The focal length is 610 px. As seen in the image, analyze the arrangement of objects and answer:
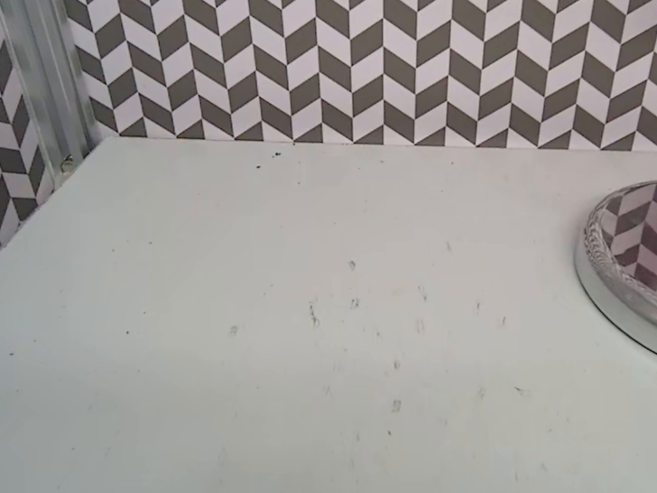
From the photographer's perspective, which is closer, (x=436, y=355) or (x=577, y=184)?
(x=436, y=355)

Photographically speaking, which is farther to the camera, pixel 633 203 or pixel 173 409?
pixel 633 203

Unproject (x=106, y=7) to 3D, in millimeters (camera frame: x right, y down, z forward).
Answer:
(-176, -179, 463)

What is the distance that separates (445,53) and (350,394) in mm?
277

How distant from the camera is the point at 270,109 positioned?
0.50 metres

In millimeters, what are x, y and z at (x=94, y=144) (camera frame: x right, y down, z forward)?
(-208, -88, 535)

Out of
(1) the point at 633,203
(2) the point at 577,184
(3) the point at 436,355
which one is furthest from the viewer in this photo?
(2) the point at 577,184

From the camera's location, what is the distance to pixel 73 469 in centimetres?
26.9

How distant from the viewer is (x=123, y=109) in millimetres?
518

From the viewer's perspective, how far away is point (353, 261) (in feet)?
1.21

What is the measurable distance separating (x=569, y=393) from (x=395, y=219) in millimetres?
154

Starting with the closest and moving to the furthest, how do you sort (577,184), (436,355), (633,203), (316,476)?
1. (316,476)
2. (436,355)
3. (633,203)
4. (577,184)

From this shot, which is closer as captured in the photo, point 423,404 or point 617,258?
point 423,404

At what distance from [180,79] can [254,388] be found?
0.955 feet

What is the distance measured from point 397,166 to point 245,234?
0.448 feet

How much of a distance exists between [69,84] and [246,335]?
0.944ft

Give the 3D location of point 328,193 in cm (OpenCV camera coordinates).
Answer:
(0.1, -3.7, 43.0)

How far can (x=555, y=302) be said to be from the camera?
0.34 meters

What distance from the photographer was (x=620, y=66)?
0.45m

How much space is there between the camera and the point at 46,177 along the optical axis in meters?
0.54

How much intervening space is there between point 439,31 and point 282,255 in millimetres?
211

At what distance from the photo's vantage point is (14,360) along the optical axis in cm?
31.6

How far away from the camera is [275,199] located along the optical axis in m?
0.42
